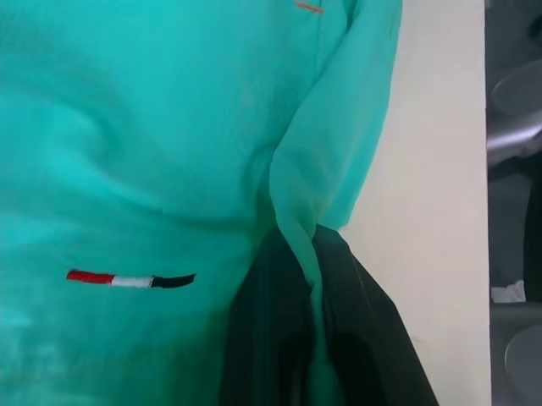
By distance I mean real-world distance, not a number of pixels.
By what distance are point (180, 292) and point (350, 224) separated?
0.178 feet

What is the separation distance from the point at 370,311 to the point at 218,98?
75mm

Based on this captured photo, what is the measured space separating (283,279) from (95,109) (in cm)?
7.5

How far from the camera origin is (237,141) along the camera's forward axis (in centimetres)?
9.9

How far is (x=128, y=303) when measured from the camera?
3.31 inches

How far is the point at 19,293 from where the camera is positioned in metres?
0.08

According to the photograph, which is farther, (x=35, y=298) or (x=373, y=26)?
(x=373, y=26)

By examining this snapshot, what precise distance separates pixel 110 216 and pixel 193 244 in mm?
23

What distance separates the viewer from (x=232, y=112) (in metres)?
0.10

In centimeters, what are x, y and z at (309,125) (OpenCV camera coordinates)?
(1.2, -2.4, 9.7)

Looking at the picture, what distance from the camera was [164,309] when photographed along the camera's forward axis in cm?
8.5

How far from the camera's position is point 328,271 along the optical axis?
67 mm

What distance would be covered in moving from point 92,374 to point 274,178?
0.06m

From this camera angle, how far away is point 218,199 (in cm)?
9.4

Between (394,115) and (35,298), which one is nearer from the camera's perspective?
(35,298)

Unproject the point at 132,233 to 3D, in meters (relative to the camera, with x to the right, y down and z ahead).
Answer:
(-0.037, 0.007, 0.089)

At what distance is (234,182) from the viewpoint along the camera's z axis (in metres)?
0.10

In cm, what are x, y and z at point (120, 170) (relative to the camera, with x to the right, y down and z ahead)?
(-4.1, -1.0, 9.1)

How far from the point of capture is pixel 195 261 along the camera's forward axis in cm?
9.0
